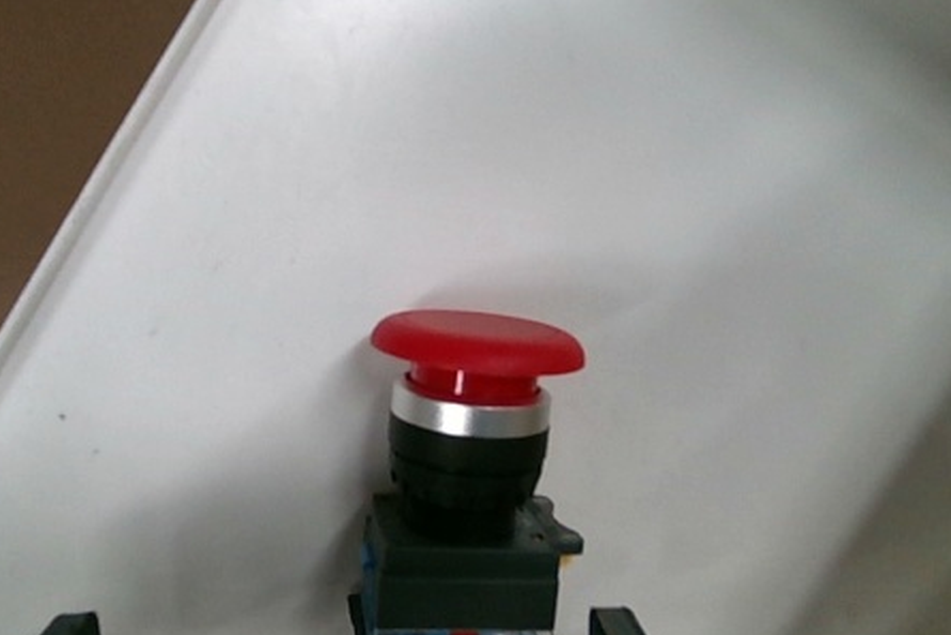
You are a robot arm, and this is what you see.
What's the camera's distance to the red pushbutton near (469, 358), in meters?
0.144
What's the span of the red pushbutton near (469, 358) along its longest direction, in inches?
1.3
